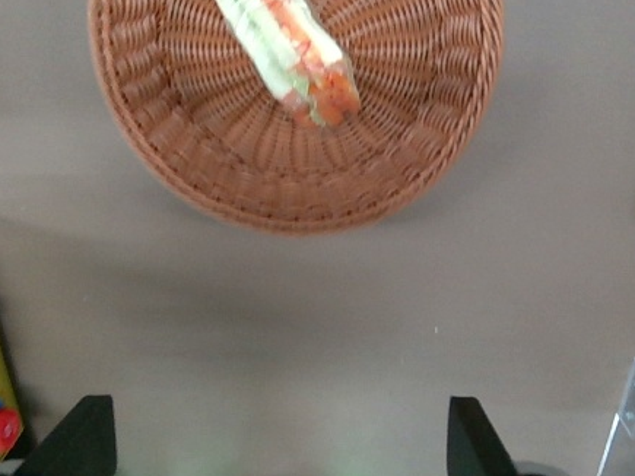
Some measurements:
Question: From the gripper camera's point of view, where exactly is the sandwich? Please answer with x, y, z in cm using the axes x right, y down, z forward.
Answer: (-2.6, -12.1, 35.0)

